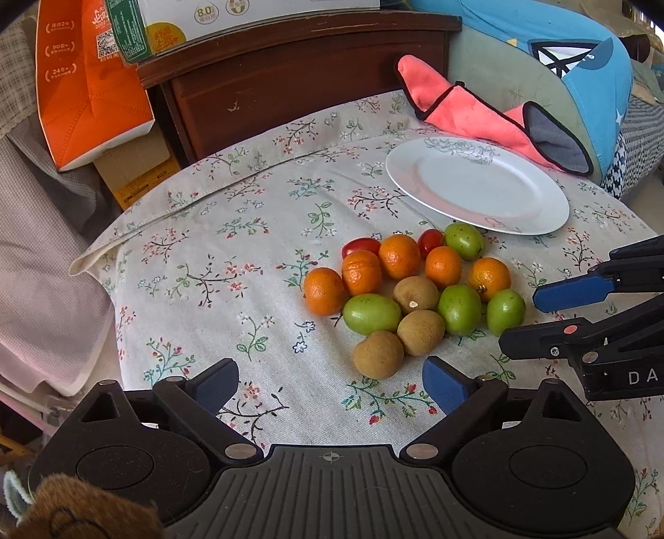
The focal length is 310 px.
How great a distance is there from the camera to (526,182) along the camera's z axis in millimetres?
294

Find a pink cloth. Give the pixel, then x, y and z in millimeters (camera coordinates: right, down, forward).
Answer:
(477, 112), at (216, -260, 373)

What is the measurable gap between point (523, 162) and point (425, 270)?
0.786 feet

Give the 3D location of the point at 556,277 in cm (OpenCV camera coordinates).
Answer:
(18.5, -0.8, 20.9)

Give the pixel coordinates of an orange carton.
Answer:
(87, 83)

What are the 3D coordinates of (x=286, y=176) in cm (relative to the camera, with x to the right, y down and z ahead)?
(-5.4, -12.6, 33.7)

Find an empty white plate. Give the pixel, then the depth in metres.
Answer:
[477, 187], 0.289 metres

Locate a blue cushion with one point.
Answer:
(581, 54)

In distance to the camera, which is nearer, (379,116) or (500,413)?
(500,413)

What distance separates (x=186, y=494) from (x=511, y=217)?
0.299 metres

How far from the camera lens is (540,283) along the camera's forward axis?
0.207 meters

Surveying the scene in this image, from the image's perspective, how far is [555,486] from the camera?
3.9cm

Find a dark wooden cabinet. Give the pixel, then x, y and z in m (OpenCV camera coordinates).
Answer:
(291, 79), at (-0.054, -0.265, 0.330)

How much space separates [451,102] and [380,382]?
1.381 feet

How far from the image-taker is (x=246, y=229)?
27.9 cm

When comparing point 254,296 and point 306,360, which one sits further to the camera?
point 254,296

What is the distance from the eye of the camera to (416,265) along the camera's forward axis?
21.3 centimetres

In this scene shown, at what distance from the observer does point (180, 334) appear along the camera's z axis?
0.710ft

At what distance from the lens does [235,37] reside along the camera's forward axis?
0.807ft

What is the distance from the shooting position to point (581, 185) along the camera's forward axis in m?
0.299

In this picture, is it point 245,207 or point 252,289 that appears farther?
point 245,207

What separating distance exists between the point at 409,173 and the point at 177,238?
0.249 m
